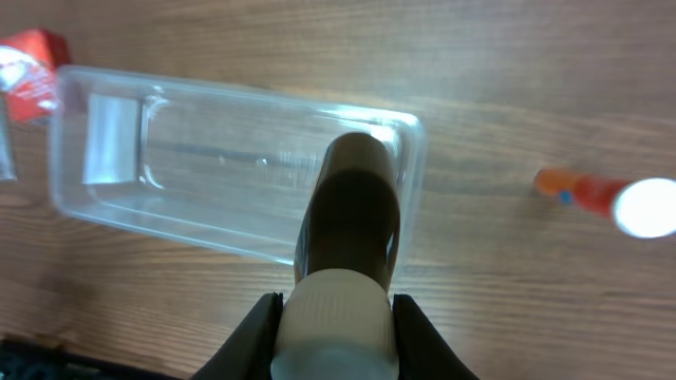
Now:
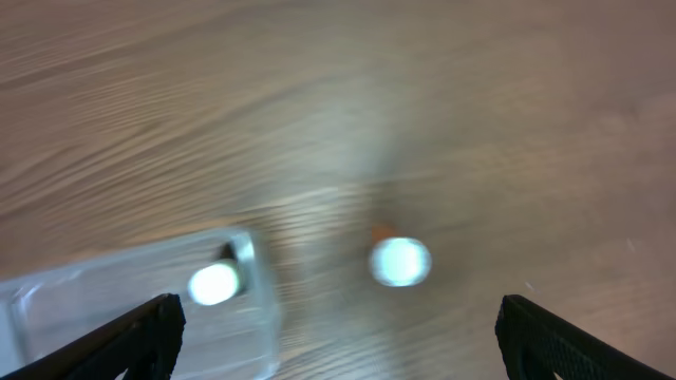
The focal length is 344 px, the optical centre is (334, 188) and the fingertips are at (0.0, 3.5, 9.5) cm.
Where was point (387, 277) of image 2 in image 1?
[617, 218]
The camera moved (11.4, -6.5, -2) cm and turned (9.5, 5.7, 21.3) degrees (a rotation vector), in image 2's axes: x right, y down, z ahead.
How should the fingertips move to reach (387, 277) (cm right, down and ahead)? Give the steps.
Match in image 1: (617, 218)
Lens distortion: small
With the camera's turn undone = (617, 218) rotated by (-9.5, -5.7, -21.3) degrees = (567, 178)
Parallax in x = 567 − 387 = 180 px
Pixels from centre = 567 − 334 = 233 px
Depth = (focal length × move right − pixels from centre × move ahead) / parallax = (344 × 11.4 − 233 × (-2)) / 180 = (3921.6 − (-466)) / 180 = 4387.6 / 180 = 24.4 cm
Right of the camera = (x − centre x) × depth / focal length = (387 − 334) × 24.4 / 344 = 3.8 cm
Down from the camera = (y − centre y) × depth / focal length = (277 − 188) × 24.4 / 344 = 6.3 cm
Offset = (right, down, depth) − fingertips = (3.8, 6.3, 24.4) − (0.0, 3.5, 9.5) = (3.8, 2.8, 14.9) cm
Between the fingers? no
